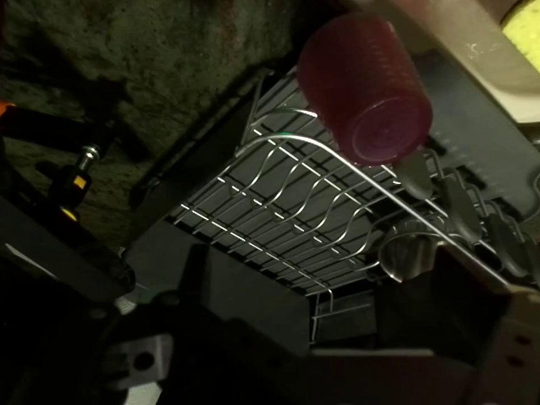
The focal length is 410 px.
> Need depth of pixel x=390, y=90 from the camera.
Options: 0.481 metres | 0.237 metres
0.237 metres
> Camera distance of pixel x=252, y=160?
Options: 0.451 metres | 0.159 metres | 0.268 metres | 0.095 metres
0.451 metres
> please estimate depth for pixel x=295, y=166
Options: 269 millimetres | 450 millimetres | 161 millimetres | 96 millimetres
450 millimetres
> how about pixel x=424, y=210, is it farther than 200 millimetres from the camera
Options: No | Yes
Yes
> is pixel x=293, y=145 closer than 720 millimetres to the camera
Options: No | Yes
Yes
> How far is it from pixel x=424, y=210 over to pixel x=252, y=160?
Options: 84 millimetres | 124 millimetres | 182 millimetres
182 millimetres
